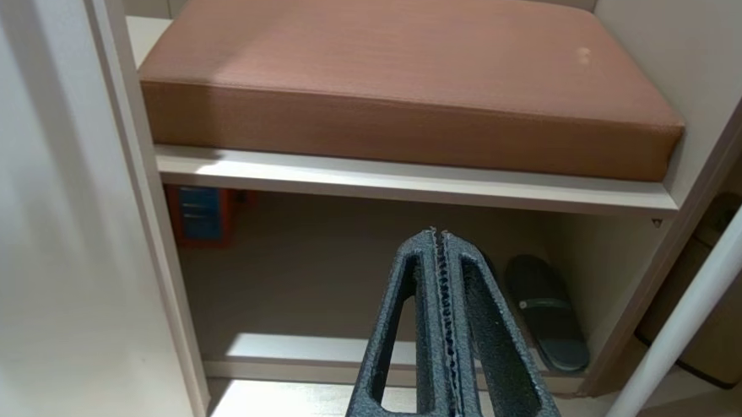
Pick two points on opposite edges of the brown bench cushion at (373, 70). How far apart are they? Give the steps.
True size: about 67.4 cm
Opposite edges: (151, 53), (657, 92)
Size in pixels = sqrt((657 - 151)^2 + (92 - 53)^2) = 508 px
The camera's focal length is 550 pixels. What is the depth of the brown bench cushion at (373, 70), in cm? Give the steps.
Depth = focal length * true size / size in pixels = 550 * 67.4 / 508 = 73.0 cm
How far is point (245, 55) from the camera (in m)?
0.703
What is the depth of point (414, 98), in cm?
67.0
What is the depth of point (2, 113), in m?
0.512
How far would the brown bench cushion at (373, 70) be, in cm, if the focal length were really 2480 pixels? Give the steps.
Depth = focal length * true size / size in pixels = 2480 * 67.4 / 508 = 329.0 cm
